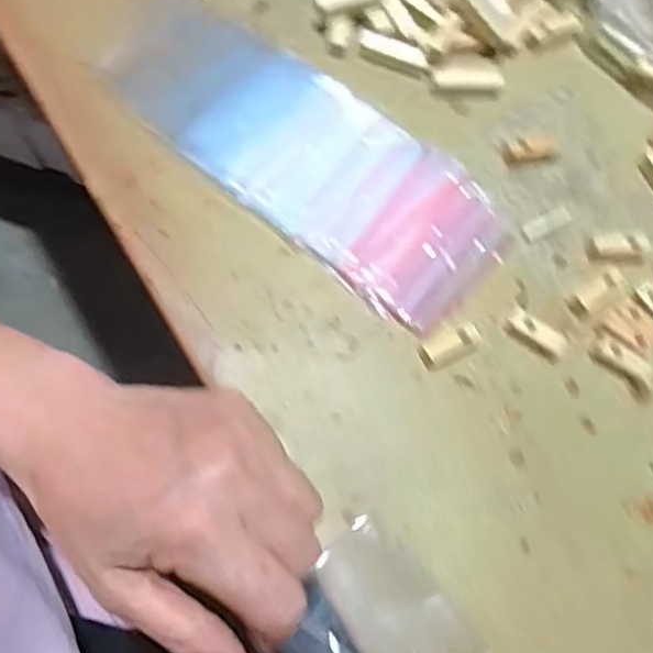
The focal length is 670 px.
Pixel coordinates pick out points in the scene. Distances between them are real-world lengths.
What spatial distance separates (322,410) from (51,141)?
755 millimetres

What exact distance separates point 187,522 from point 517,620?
0.179 m

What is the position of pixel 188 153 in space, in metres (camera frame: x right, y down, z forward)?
(-0.078, -0.096, 0.381)

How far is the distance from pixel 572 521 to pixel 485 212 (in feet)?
0.552

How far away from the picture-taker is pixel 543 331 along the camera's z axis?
362mm

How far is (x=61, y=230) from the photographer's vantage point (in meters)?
1.262

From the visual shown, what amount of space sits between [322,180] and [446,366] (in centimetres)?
12.1

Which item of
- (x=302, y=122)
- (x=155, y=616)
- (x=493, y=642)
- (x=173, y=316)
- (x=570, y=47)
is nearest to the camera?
(x=155, y=616)

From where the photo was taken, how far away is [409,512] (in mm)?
329

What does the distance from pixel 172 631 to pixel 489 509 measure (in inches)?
6.70

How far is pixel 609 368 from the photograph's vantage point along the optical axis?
0.367 metres

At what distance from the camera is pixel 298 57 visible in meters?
0.415

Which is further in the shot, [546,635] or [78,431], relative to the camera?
[546,635]

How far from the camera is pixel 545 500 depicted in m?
0.343

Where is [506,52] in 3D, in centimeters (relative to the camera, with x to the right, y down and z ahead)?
(10.5, -16.1, 42.7)

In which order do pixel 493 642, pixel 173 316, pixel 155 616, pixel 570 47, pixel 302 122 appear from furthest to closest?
1. pixel 570 47
2. pixel 302 122
3. pixel 173 316
4. pixel 493 642
5. pixel 155 616

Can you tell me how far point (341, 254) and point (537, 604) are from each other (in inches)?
7.81

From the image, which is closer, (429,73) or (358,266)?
(358,266)

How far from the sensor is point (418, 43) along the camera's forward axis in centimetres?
41.7

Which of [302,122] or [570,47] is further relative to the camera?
[570,47]

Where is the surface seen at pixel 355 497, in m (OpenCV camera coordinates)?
(0.014, 0.084, 0.326)

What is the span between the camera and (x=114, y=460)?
0.782 feet

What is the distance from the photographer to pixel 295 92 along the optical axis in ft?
1.328
